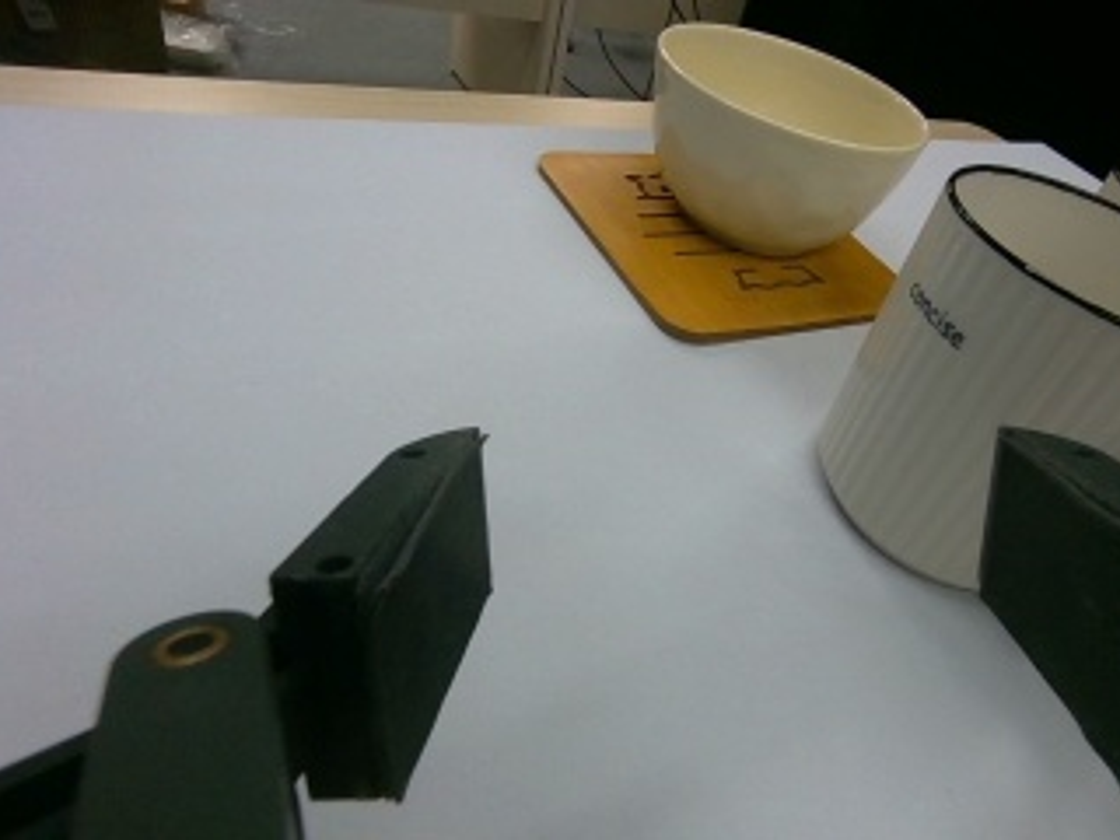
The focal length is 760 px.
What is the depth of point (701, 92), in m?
0.28
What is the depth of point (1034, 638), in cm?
8.9
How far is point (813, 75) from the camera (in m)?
0.36
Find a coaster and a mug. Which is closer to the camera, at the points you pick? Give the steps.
Coaster: at (719, 292), depth ≈ 30.1 cm
Mug: at (1065, 327), depth ≈ 16.4 cm
Comparison: 16.4 < 30.1
Closer to the camera: mug
